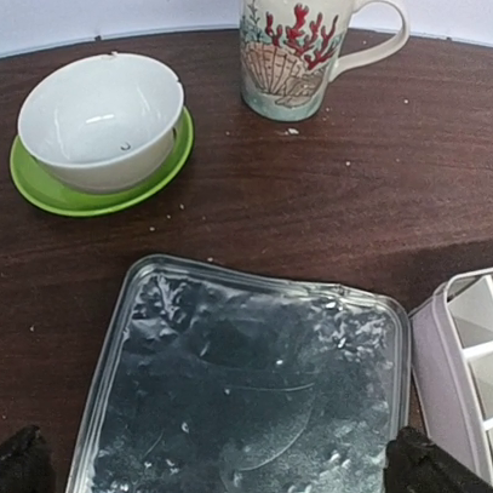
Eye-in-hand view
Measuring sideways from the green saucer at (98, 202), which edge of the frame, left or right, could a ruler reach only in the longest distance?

right

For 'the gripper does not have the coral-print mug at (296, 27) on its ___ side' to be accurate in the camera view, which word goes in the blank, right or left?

left

